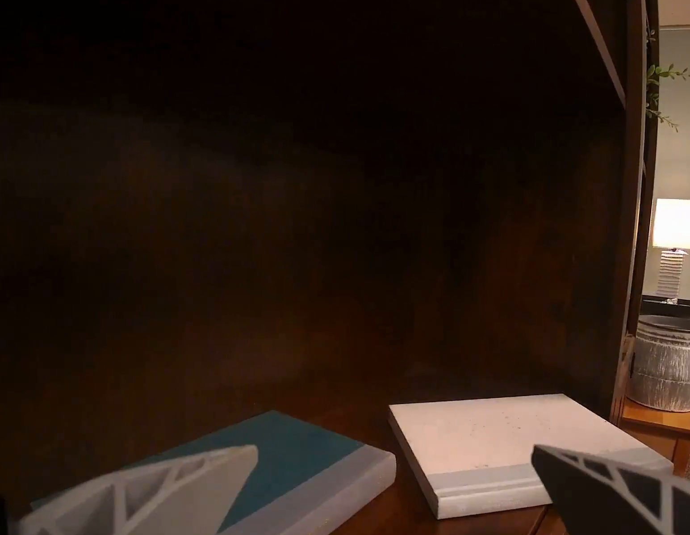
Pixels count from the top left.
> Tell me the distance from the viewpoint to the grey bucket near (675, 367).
1160 mm
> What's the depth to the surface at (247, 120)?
427 mm
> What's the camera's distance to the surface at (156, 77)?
354 mm
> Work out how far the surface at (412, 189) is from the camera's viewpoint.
657 mm
